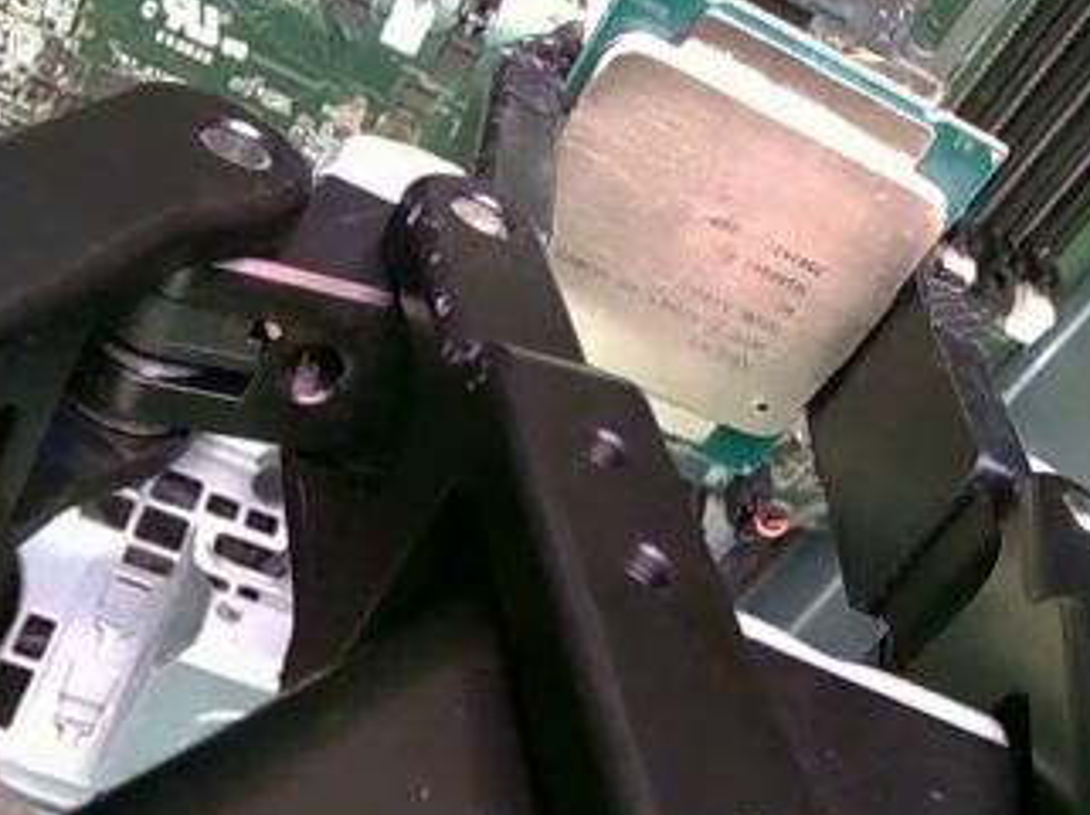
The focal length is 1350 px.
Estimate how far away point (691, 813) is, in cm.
6.4
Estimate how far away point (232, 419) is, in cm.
10.5
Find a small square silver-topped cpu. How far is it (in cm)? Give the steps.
Position in the image: (735, 195)
Edges: (561, 128), (884, 314)
Span in pixels = √((884 − 561)² + (314 − 128)²) = 373 px
Actual span ≈ 4.3 cm
Distance = focal length × actual span ÷ span in pixels = 1350 × 4.3 ÷ 373 = 15.6 cm
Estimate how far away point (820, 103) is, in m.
0.15
